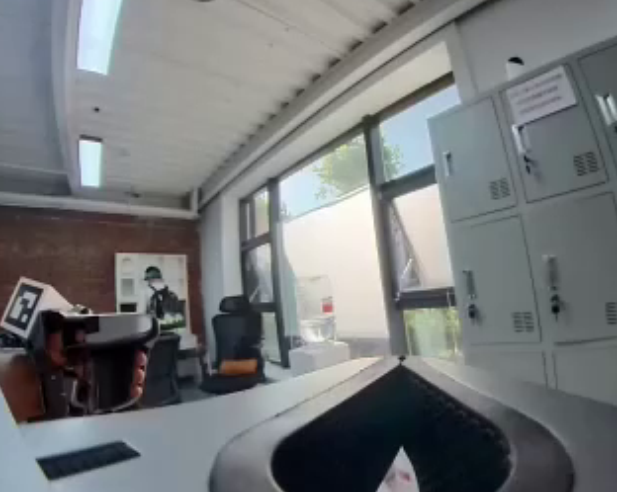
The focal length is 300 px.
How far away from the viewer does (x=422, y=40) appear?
1553 millimetres

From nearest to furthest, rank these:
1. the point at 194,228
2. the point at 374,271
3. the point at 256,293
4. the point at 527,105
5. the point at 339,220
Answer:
the point at 527,105 < the point at 374,271 < the point at 339,220 < the point at 256,293 < the point at 194,228

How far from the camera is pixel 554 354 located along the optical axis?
680 mm

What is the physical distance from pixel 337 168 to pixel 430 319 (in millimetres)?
1581

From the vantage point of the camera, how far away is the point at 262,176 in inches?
141.30

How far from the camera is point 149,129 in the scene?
2901mm

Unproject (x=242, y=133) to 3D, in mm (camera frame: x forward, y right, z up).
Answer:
(3153, -741, 1164)

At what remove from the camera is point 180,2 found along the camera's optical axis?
4.928ft

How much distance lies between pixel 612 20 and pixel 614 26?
1.50 inches

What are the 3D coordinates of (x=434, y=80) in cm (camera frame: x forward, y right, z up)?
(181.2, 84.3, 120.5)

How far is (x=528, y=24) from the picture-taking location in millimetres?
991

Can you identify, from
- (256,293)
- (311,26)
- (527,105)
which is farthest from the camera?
(256,293)

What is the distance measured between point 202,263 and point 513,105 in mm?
4539

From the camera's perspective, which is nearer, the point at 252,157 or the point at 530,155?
the point at 530,155

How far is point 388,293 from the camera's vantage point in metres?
2.099

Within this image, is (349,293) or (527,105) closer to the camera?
(527,105)

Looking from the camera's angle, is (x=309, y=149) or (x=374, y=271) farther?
(x=309, y=149)

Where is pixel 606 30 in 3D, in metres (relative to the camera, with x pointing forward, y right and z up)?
(0.674, 1.251, 0.971)

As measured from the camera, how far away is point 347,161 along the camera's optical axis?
8.619 ft

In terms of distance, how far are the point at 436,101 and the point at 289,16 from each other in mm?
1181

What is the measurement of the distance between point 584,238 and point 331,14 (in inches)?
75.85

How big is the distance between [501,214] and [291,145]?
2342 mm

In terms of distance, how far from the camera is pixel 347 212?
8.605 ft
